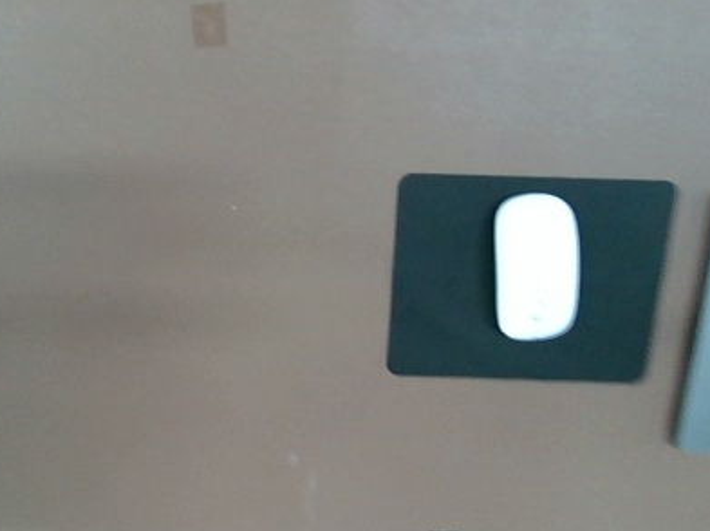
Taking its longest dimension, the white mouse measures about 4 inches.
